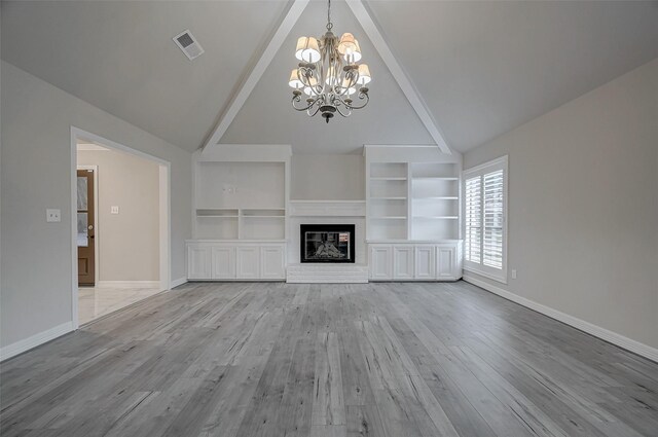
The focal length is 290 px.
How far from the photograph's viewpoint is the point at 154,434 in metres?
1.55

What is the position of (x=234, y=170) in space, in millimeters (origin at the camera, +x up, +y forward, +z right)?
(995, 5906, -1938)

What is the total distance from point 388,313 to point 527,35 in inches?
133

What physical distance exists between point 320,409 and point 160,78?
4114 mm

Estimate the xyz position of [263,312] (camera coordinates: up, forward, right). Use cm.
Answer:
(-121, 370, -84)

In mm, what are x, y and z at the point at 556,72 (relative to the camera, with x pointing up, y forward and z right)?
(1552, 3049, 2422)

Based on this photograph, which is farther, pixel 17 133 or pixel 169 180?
pixel 169 180

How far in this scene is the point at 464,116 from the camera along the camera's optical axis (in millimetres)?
4547

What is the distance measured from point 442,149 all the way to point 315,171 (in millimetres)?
2587

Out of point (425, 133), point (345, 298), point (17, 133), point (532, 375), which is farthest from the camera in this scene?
point (425, 133)

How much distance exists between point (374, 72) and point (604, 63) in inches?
106

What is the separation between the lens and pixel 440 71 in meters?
3.93

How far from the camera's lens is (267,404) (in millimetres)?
1817

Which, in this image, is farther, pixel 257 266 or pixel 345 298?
pixel 257 266

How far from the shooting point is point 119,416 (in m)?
1.70

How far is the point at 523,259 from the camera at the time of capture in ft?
13.3

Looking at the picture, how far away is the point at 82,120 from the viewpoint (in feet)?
10.6

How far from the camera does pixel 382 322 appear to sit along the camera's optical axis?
3318mm

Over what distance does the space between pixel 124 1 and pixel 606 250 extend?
5.32 metres

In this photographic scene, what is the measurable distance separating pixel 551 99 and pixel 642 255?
1.94m

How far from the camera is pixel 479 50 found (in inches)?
132

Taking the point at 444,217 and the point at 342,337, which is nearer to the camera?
the point at 342,337

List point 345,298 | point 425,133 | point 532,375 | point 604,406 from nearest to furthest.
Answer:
point 604,406 < point 532,375 < point 345,298 < point 425,133
